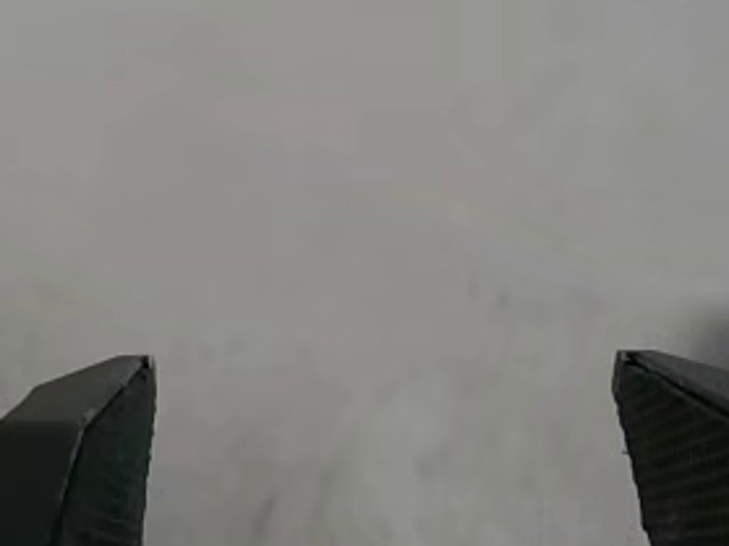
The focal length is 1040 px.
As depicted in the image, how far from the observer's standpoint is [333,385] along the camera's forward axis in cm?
18.2

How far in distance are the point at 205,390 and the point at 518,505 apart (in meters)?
0.058

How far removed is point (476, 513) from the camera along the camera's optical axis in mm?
178

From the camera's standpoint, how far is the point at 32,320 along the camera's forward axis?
16.7cm

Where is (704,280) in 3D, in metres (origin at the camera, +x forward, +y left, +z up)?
(0.237, -0.075, -0.002)

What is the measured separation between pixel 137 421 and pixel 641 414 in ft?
0.162

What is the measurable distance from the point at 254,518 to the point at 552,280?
0.283 ft

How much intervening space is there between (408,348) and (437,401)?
0.44 inches

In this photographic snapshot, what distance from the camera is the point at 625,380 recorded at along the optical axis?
0.106 meters

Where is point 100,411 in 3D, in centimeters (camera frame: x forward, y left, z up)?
(8.4, 2.2, -1.1)

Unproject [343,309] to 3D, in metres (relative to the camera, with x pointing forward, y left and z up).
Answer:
(0.191, 0.004, -0.007)

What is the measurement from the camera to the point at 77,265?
0.577ft

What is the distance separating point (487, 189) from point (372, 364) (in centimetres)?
5.7

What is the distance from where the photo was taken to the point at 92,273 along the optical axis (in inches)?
6.93

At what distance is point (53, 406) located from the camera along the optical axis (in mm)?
84

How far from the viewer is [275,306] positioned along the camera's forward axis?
0.186m

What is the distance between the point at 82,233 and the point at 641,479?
0.366 ft

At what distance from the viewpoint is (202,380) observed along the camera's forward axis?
0.172 m
